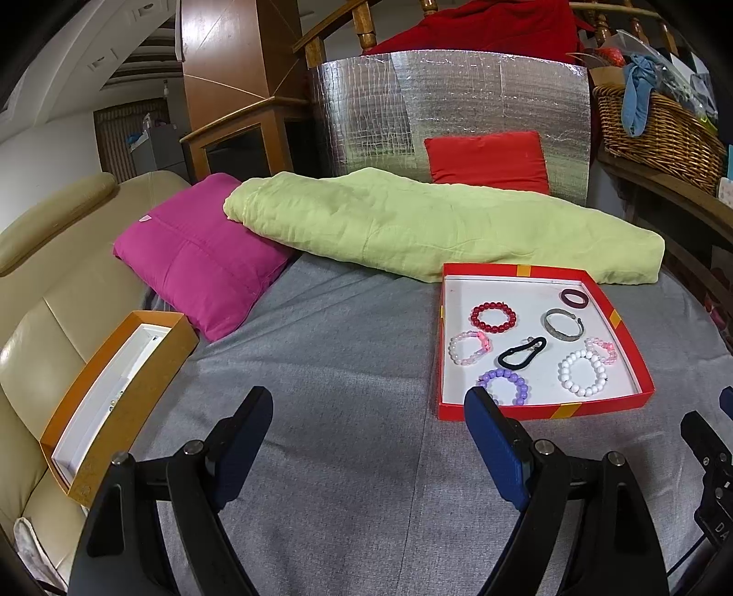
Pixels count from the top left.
Seen from the camera, of the spot at (228, 344) and the spot at (280, 436) the further one is the spot at (228, 344).
The camera sees the orange box at (138, 399) at a depth of 0.293 m.
The range from the camera to the spot at (216, 482) is 0.061 m.
The spot at (189, 306) and the orange box at (138, 399) sit about 0.182 m from each other.
The picture puts the spot at (486, 201) at a depth of 0.513 m.
Measured from the camera, the spot at (489, 351) is 0.313 m away.
Measured point to point, the spot at (228, 344) and the spot at (175, 431) are 0.159 m apart.
From the lens, the spot at (175, 431) is about 0.281 m away.
